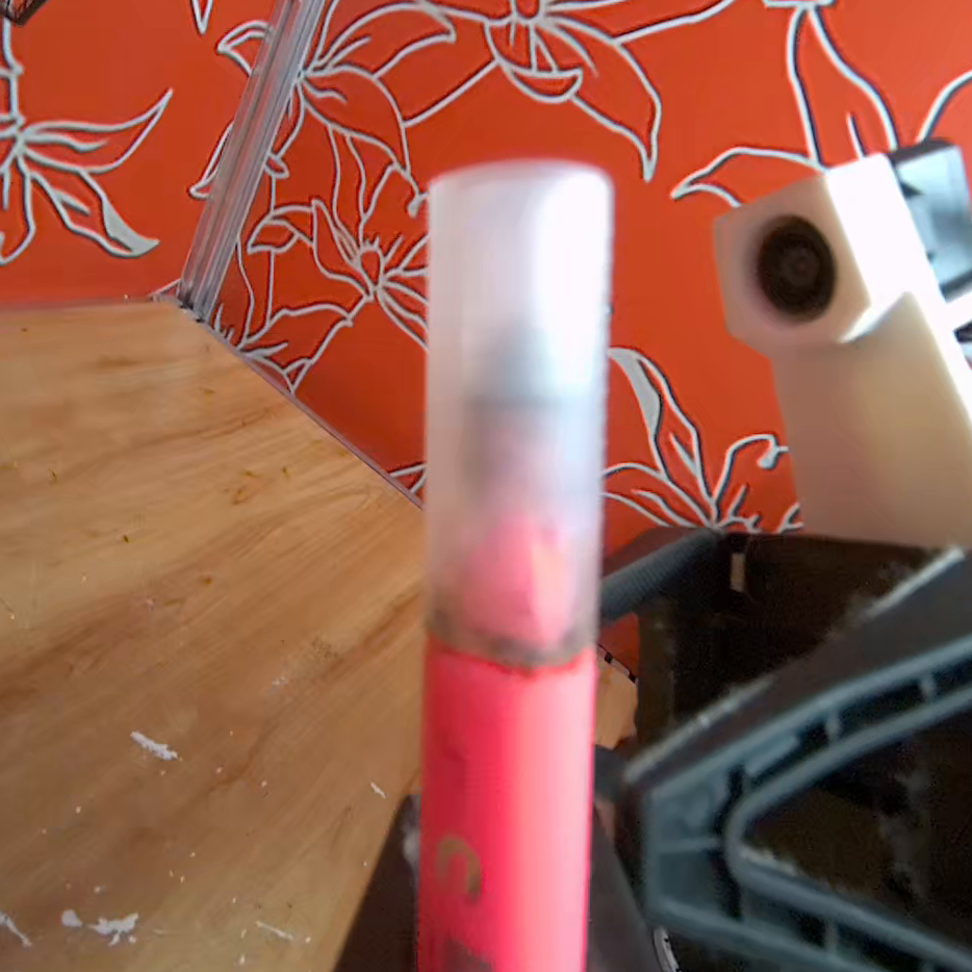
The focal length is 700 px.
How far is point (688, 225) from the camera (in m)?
0.668
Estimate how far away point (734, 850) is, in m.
0.087
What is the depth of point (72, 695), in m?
0.401
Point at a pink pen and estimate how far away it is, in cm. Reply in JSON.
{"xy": [514, 215], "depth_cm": 5.3}
